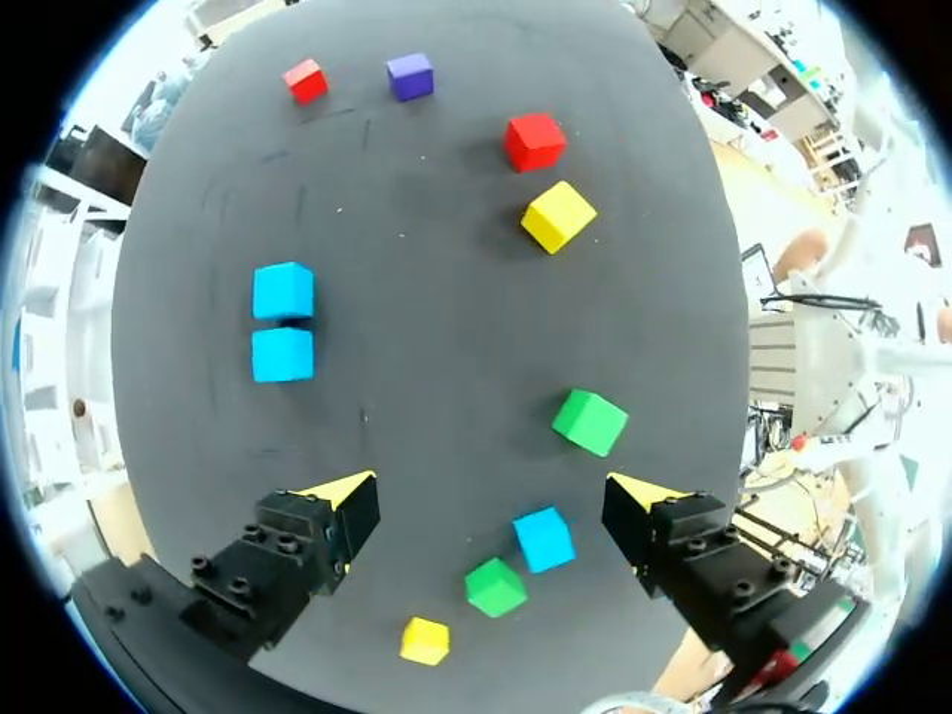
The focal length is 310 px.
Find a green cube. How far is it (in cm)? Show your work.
Pixel: (589, 420)
Opposite edges: (577, 444), (603, 399)
Apparent size = √((603 − 577)² + (444 − 399)²) = 52 px
Real size ≈ 3.0 cm
Distance from the camera = focal length × real size / apparent size = 310 × 3.0 / 52 = 17.9 cm
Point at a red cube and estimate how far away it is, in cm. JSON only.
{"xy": [537, 142], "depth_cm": 16.3}
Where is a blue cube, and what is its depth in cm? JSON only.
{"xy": [543, 534], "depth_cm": 17.2}
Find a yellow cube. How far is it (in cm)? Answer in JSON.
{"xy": [557, 216], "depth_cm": 16.6}
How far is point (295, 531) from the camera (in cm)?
6.0
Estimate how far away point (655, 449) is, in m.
0.210
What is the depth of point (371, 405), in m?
0.186
